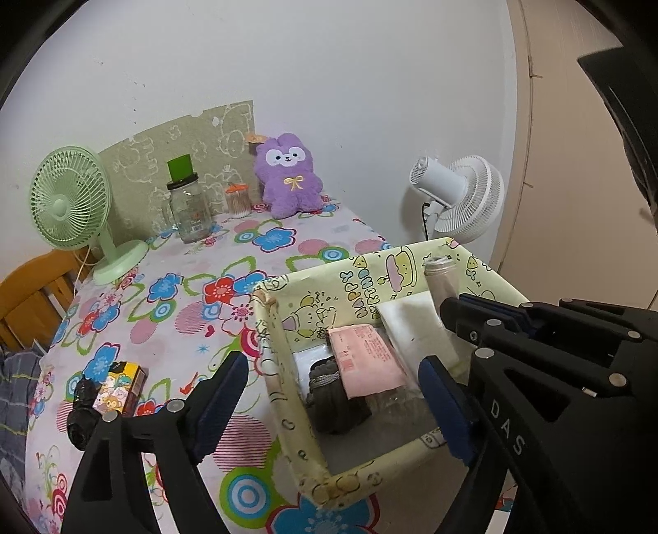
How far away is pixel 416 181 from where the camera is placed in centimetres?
62.9

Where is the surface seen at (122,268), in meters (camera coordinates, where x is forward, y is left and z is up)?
(0.416, 0.460, 0.040)

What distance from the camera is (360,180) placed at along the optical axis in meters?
0.71

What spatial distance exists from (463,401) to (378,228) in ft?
2.67

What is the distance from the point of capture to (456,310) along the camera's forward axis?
0.13m

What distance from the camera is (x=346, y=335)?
0.686 ft

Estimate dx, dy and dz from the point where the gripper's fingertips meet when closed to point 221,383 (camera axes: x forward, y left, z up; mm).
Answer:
(-46, 41, -2)

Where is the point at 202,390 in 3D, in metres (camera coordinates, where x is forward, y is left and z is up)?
(0.079, 0.048, -0.038)

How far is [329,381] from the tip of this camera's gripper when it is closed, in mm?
62

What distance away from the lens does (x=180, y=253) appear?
18.00 inches

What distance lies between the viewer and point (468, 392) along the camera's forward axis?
0.07 metres

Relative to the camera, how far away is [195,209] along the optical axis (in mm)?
451

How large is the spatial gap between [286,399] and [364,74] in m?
0.76

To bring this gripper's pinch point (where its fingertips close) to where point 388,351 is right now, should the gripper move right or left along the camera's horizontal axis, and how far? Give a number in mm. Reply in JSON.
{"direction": "right", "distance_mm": 43}

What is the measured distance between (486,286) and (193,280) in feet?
1.33

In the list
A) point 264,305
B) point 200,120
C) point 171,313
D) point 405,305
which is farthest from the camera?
point 200,120

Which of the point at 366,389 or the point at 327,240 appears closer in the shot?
the point at 366,389

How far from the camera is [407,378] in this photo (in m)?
0.16

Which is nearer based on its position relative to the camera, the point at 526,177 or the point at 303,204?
the point at 303,204

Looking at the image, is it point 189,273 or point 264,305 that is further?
point 189,273

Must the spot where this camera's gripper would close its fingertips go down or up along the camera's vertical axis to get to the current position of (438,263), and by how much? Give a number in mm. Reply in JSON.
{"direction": "up", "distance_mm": 49}

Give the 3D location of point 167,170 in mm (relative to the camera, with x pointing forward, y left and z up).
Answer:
(487, 411, 293)

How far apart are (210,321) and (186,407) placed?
0.840 feet

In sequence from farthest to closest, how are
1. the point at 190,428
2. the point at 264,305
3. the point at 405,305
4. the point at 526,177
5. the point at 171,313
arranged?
1. the point at 526,177
2. the point at 171,313
3. the point at 405,305
4. the point at 264,305
5. the point at 190,428

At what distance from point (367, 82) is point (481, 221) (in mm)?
498

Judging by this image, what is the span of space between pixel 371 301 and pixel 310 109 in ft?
1.87

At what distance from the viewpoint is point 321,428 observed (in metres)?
0.17
